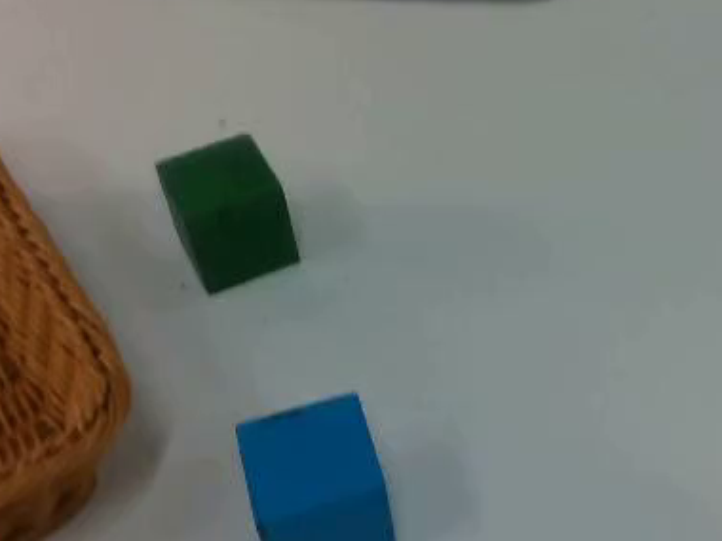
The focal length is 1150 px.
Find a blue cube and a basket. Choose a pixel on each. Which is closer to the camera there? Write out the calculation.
Blue cube: at (318, 492), depth ≈ 43.0 cm
Basket: at (18, 376), depth ≈ 52.6 cm
Depths: 43.0 < 52.6
Closer: blue cube
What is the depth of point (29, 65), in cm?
70.6
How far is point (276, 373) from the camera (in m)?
0.535
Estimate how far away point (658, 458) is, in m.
0.496
